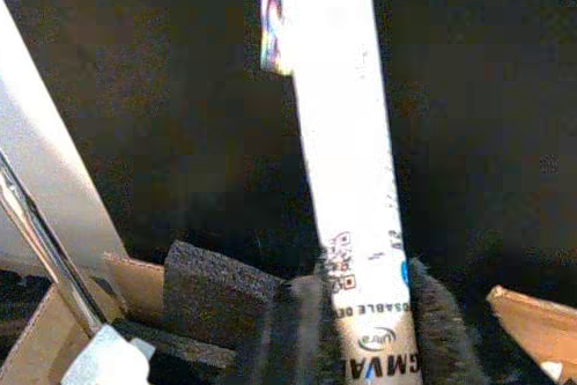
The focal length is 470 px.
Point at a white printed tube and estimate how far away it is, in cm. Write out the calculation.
Position in the image: (330, 45)
Edge pixels: (312, 198), (396, 187)
Size in pixels = sqrt((396 - 312)^2 + (198 - 187)^2) = 85 px
Real size ≈ 1.8 cm
Depth = focal length * real size / size in pixels = 470 * 1.8 / 85 = 10.0 cm
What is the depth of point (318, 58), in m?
0.094
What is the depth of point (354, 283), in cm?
9.0
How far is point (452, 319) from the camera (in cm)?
7.8
